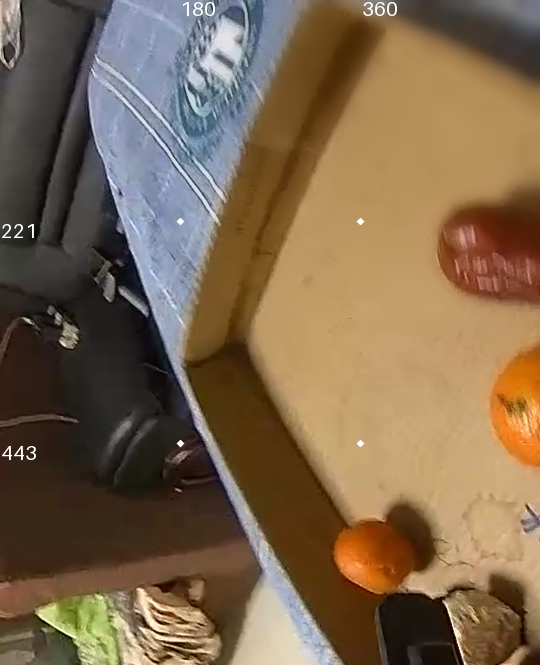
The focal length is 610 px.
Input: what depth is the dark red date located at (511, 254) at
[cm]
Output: 15.7
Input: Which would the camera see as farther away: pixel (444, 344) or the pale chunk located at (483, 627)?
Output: pixel (444, 344)
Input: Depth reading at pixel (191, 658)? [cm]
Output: 190.1
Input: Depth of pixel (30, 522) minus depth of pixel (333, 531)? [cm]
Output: 106.7
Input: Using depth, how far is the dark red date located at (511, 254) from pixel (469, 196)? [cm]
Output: 5.1
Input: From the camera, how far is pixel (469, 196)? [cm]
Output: 20.1
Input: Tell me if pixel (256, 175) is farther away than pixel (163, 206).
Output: No.
